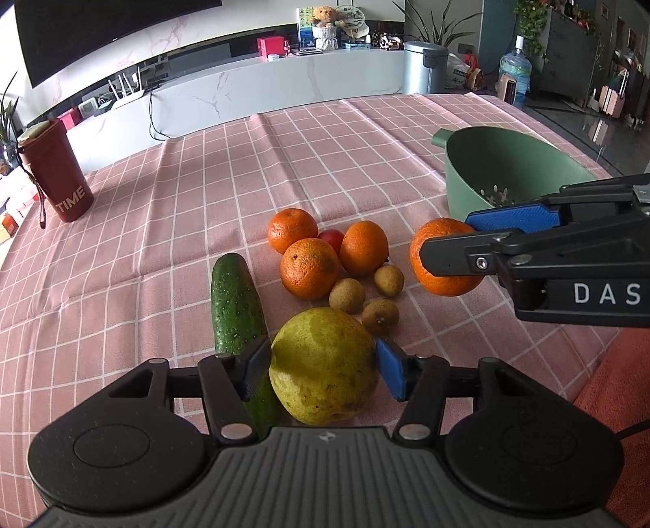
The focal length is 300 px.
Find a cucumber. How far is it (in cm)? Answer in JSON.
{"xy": [236, 304], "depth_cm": 20.3}
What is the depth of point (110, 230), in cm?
32.0
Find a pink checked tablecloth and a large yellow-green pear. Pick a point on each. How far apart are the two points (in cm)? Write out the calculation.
Pink checked tablecloth: pixel (203, 204), depth ≈ 33.5 cm
Large yellow-green pear: pixel (322, 371), depth ≈ 12.8 cm
Gap in the image plane ≈ 19.1 cm
Depth gap = 33.5 - 12.8 = 20.7 cm
Distance = √(gap in the image plane² + depth gap²) = √(19.1² + 20.7²) = 28.2 cm
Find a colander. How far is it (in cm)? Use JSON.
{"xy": [507, 173], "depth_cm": 30.5}
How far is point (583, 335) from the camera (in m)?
0.200
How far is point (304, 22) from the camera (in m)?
1.363
